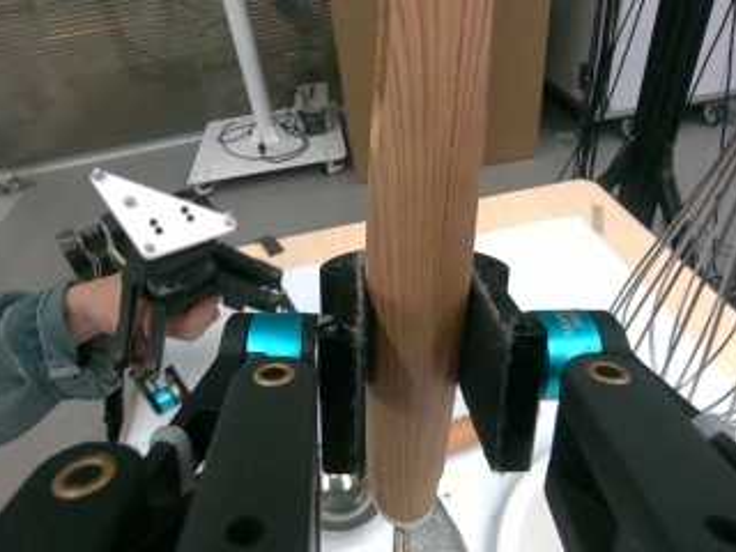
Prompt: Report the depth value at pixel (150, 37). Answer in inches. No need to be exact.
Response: 90 inches

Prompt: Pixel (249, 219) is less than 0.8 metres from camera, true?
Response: no

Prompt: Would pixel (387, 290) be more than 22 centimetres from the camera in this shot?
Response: no

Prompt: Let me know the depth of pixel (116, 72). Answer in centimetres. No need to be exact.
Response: 235 centimetres

